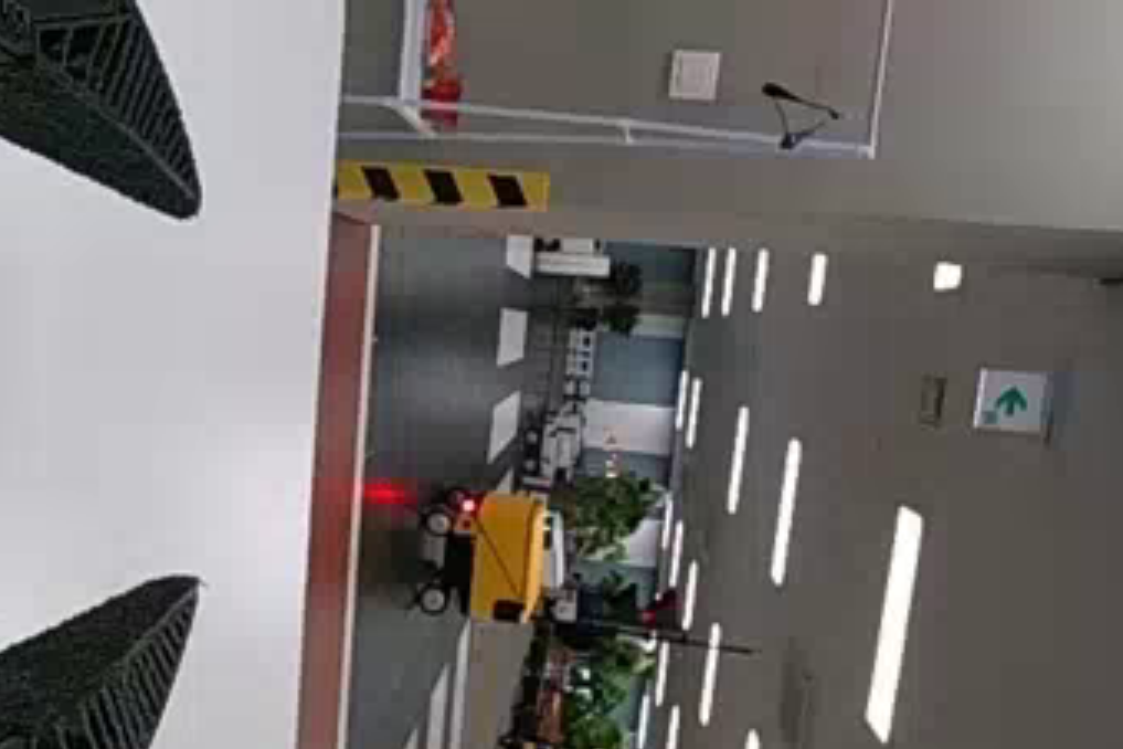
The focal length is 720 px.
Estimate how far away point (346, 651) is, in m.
3.392
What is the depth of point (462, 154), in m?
2.017
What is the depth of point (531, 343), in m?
9.110
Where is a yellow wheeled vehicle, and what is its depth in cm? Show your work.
Position in the image: (491, 525)
Edge pixels: (480, 617), (485, 494)
Apparent size = √((485 - 480)² + (617 - 494)²) = 123 px
Real size ≈ 74.2 cm
Depth = focal length × real size / apparent size = 720 × 74.2 / 123 = 434.3 cm
